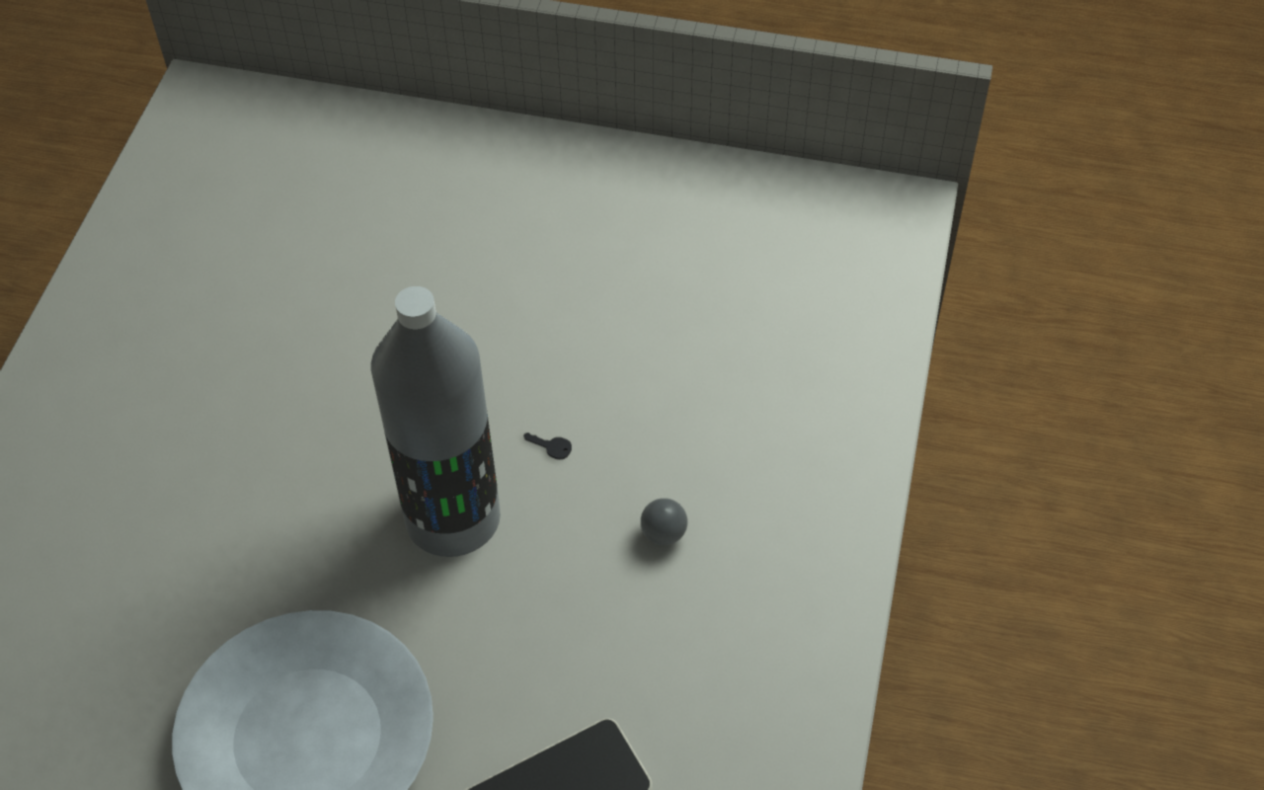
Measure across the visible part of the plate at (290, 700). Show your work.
Actual size ≈ 20.9 cm
Edges: (182, 700), (431, 700)
Apparent size = 431 - 182 = 249 px
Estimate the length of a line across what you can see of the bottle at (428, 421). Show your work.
Actual size ≈ 8.6 cm
Edges: (384, 432), (486, 409)
Apparent size = √((486 - 384)² + (432 - 409)²) = 105 px
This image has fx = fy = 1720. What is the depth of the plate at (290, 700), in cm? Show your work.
Distance from the camera = focal length × actual size / apparent size = 1720 × 20.9 / 249 = 144.4 cm
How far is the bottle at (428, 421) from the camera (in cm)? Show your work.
Distance from the camera = focal length × actual size / apparent size = 1720 × 8.6 / 105 = 140.9 cm
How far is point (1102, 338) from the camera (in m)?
2.481
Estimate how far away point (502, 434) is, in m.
1.624
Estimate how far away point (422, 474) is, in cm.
143.9
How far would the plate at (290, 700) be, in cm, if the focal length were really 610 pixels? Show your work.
Distance from the camera = focal length × actual size / apparent size = 610 × 20.9 / 249 = 51.2 cm
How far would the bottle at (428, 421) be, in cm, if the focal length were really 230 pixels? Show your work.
Distance from the camera = focal length × actual size / apparent size = 230 × 8.6 / 105 = 18.8 cm
